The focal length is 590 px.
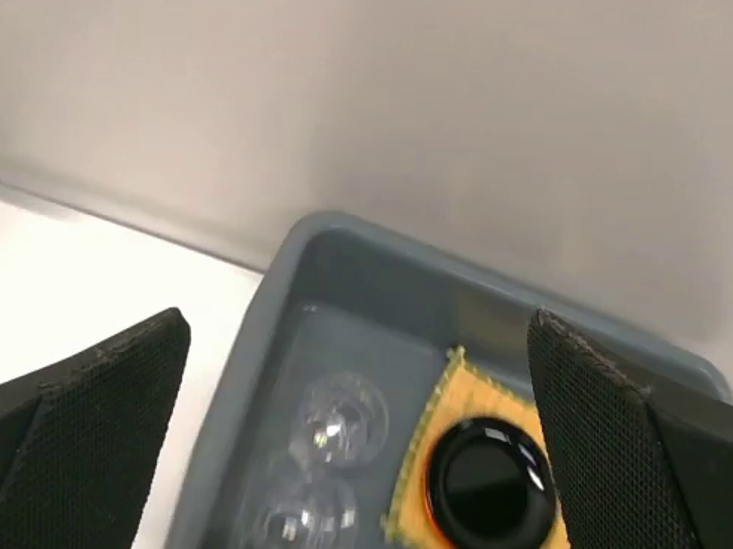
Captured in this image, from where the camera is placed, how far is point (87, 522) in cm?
9.9

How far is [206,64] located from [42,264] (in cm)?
30.1

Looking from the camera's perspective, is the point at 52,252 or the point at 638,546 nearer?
the point at 638,546

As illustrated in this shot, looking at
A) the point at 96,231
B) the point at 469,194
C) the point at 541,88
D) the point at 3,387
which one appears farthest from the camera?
the point at 96,231

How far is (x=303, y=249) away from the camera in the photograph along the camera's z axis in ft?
1.765

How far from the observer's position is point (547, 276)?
1.917 feet

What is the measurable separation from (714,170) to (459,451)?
369mm

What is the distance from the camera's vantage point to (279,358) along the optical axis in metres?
0.625

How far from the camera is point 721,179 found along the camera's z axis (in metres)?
0.430

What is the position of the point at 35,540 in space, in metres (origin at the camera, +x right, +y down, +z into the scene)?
(-0.047, 0.038, 0.085)

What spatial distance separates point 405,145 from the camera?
0.473 m

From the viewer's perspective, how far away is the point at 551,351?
0.125 meters

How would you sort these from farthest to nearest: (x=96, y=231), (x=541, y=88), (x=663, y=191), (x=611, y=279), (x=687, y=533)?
(x=96, y=231) → (x=611, y=279) → (x=663, y=191) → (x=541, y=88) → (x=687, y=533)

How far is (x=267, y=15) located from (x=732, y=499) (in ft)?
1.323

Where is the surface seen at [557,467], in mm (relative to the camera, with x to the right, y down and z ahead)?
(40, 40, 123)

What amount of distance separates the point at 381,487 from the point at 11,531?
55.7 cm

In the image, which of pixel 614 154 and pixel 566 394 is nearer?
pixel 566 394

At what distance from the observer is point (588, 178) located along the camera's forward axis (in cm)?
46.0

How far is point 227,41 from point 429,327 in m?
0.372

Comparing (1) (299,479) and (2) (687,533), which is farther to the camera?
(1) (299,479)

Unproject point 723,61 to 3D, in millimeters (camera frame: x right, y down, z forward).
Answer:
(222, -132, 352)

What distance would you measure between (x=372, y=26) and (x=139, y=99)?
0.222 m

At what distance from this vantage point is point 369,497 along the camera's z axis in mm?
593
